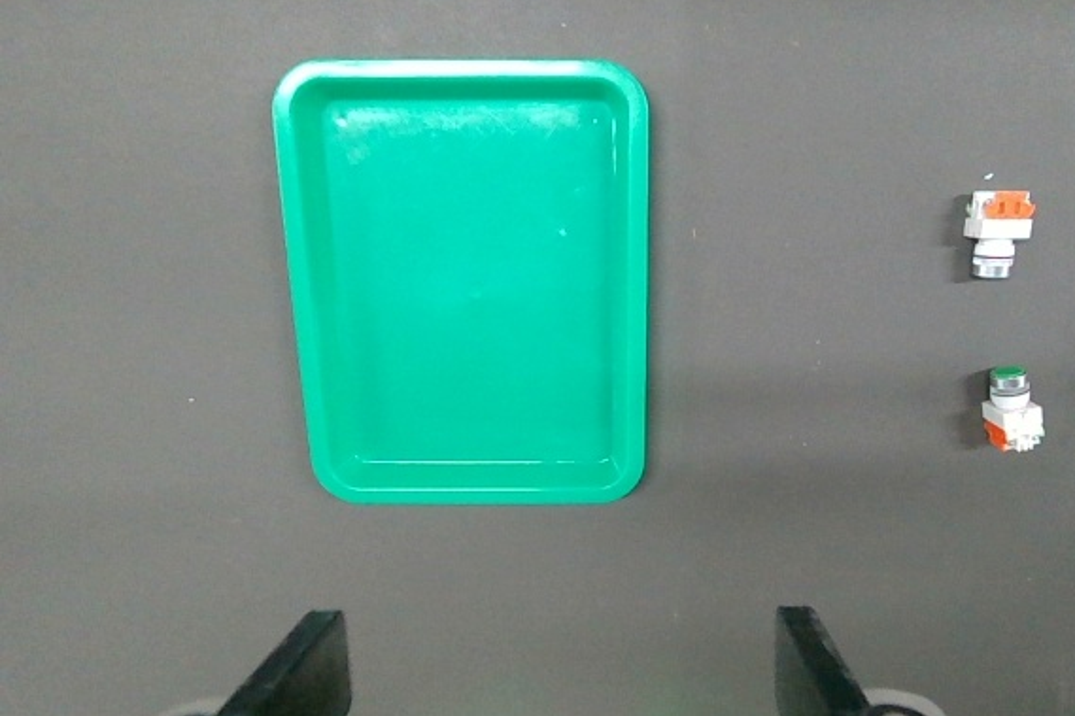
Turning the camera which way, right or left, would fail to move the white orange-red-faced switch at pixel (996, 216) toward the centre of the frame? Left.
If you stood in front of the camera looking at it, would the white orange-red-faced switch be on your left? Yes.
